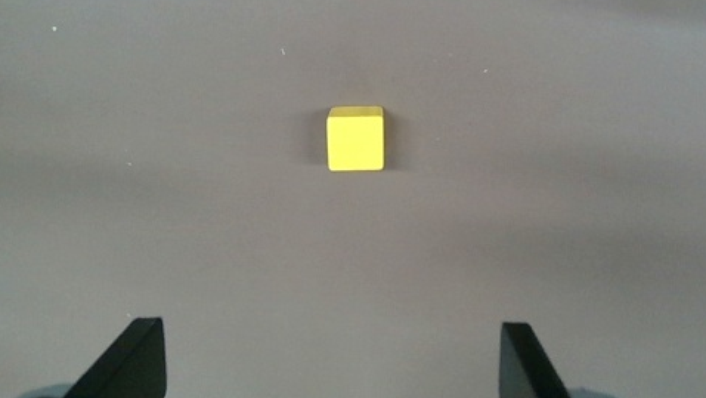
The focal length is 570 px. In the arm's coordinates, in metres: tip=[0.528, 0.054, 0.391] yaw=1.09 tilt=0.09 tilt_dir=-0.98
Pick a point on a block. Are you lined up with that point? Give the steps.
Block: at (355, 139)
Going straight down, the gripper lands at: (377, 117)
Error right in the image: about -0.020 m
Error up in the image: about -0.020 m
Image right, in the arm's axes = (cos(yaw), sin(yaw)) = (cos(1.09), sin(1.09)) = (0.462, 0.887)
Image up, in the arm's axes = (-sin(yaw), cos(yaw)) = (-0.887, 0.462)
Move = error right * image right + error up * image up = -0.020 * (0.462, 0.887) + (-0.020) * (-0.887, 0.462) = (0.009, -0.027) m
Target = tip + move = (0.528, 0.054) + (0.009, -0.027) = (0.537, 0.027) m
Distance to move = sqrt(0.009^2 + (-0.027)^2) = 0.028 m
Lined up (within 0.02 m)? 0.028 >= 0.02, so no
